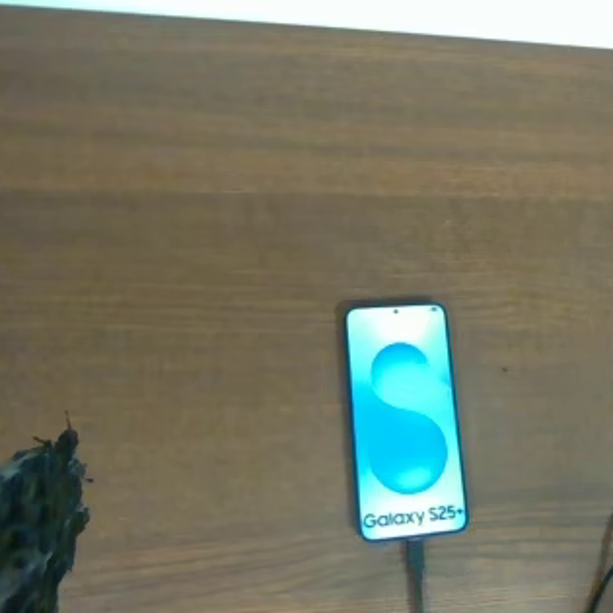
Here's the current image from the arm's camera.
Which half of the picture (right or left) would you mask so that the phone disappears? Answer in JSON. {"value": "right"}
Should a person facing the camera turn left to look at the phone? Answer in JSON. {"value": "yes"}
